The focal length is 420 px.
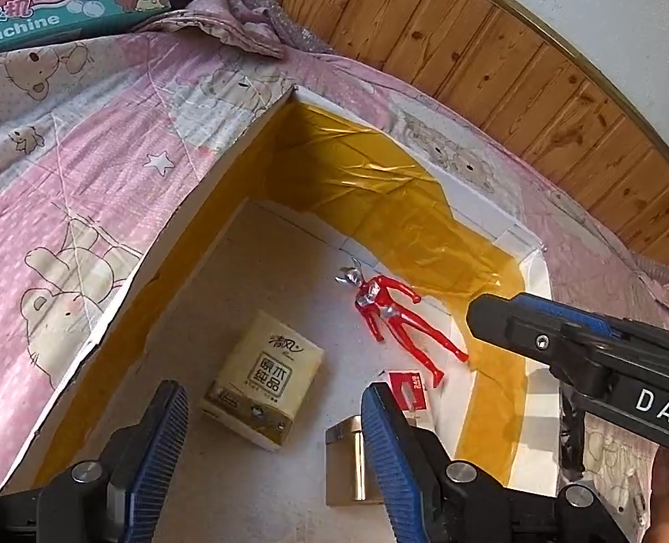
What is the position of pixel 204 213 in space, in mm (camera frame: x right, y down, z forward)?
(-72, -33, 226)

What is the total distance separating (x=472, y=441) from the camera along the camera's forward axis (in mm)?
264

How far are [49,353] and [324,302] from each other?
204 mm

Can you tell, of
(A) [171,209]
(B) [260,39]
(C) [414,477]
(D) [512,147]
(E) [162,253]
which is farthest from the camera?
(D) [512,147]

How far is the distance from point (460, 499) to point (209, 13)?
1.695 ft

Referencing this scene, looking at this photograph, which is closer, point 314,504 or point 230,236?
point 314,504

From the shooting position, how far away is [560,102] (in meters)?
0.564

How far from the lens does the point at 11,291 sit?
0.717ft

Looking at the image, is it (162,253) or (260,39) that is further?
(260,39)

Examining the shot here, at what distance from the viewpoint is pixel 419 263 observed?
1.154ft

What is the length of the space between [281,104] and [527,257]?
216 millimetres

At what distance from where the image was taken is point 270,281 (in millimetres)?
316

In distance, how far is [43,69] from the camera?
296 millimetres

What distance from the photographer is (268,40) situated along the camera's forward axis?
0.492 m

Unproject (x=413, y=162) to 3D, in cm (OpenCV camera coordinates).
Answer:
(5.7, -7.6, 28.5)

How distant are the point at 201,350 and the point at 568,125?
64.9 cm

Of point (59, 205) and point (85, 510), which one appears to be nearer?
point (85, 510)

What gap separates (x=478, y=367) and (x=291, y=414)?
0.156 metres

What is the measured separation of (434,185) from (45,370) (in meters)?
0.289

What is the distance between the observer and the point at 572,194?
678 mm

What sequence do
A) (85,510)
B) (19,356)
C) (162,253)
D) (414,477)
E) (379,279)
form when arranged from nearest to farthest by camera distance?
(85,510) → (414,477) → (162,253) → (19,356) → (379,279)

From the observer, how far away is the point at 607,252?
0.688m

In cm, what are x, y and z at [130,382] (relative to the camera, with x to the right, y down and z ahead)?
(-12.2, 6.8, 22.5)
